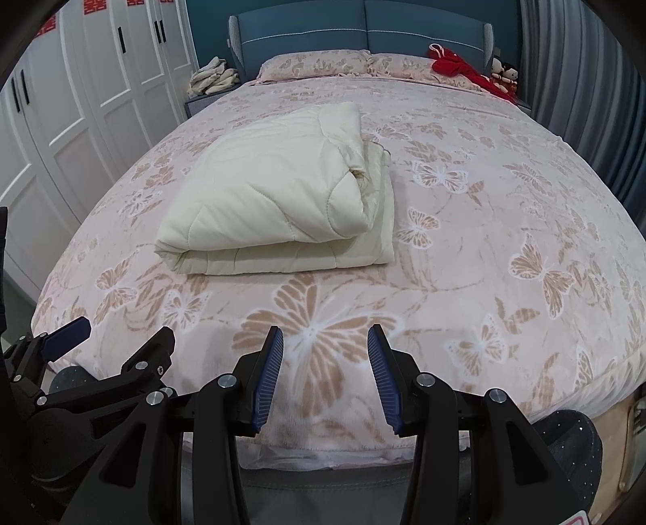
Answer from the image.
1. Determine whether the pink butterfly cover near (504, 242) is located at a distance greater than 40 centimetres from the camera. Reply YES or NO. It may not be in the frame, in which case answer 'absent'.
NO
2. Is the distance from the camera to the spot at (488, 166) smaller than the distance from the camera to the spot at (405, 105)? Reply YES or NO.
YES
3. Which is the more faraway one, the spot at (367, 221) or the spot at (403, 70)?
The spot at (403, 70)
